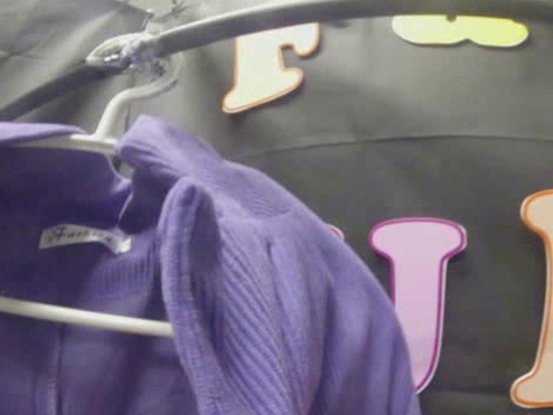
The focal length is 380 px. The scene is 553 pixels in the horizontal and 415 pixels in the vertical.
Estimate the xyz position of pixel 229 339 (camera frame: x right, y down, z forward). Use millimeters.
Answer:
(-14, 43, 101)

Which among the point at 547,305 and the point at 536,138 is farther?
the point at 536,138

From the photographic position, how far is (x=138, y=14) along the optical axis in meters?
0.877

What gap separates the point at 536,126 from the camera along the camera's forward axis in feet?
1.402

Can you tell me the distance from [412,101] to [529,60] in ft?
0.769

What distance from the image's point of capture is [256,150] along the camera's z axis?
2.021ft

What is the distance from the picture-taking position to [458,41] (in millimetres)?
528

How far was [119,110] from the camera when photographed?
192mm

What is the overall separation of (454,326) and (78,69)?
1.575 feet

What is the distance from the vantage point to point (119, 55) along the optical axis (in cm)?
20.6

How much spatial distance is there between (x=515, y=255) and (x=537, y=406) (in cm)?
21.7

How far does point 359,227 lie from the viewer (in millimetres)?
499

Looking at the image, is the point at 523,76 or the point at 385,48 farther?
the point at 385,48

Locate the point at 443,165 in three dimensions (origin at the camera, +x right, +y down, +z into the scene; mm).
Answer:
(222, -73, 470)

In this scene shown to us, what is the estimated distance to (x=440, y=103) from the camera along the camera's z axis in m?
0.503

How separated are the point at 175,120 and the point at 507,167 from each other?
598mm

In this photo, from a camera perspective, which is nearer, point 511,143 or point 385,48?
point 511,143

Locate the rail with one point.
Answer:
(460, 4)
